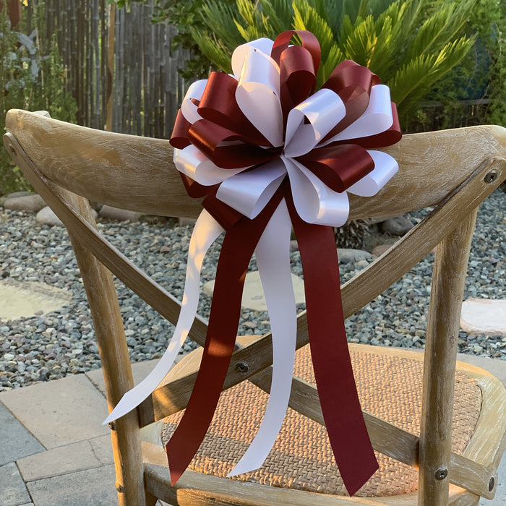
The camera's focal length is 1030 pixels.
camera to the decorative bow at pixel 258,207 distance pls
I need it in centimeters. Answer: It's roughly 96.6 cm from the lens.
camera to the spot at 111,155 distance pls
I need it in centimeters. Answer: It's roughly 99.5 cm from the lens.
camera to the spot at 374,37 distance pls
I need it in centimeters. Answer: It's roughly 285.2 cm from the lens.
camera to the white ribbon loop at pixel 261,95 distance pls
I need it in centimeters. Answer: It's roughly 94.3 cm from the lens.
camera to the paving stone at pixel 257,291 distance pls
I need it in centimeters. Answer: It's roughly 300.2 cm from the lens.
